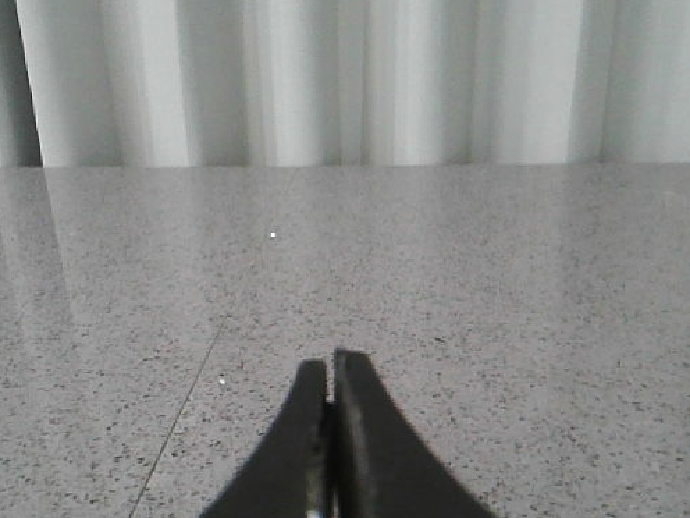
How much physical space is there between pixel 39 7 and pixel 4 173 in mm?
172

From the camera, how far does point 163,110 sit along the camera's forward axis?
27.52 inches

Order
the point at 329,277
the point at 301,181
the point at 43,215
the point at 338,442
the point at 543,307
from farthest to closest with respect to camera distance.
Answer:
the point at 301,181 > the point at 43,215 > the point at 329,277 > the point at 543,307 > the point at 338,442

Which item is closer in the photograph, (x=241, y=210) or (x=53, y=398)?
(x=53, y=398)

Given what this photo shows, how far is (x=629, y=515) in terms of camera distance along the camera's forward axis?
25.9cm

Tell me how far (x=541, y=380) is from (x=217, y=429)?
0.508 ft

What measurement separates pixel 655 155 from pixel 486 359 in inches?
17.84

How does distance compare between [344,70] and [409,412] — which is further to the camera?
[344,70]

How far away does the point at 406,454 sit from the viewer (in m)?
0.083

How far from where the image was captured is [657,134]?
0.697m

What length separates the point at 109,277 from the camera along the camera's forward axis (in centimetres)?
45.7

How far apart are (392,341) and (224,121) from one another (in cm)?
42.9

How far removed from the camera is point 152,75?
0.690m

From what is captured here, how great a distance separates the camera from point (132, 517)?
0.260m

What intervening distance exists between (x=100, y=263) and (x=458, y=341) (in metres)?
0.258

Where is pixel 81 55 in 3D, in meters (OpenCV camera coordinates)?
(-0.277, -0.214, 0.703)

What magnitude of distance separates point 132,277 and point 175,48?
0.998 ft

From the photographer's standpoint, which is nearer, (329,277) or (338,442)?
(338,442)

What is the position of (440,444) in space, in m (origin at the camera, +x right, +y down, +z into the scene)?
(0.040, 0.078, 0.295)

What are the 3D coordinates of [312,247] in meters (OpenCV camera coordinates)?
(-0.024, -0.009, 0.500)

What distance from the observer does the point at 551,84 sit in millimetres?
667

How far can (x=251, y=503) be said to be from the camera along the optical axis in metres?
0.074

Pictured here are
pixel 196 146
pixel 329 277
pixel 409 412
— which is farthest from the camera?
pixel 196 146
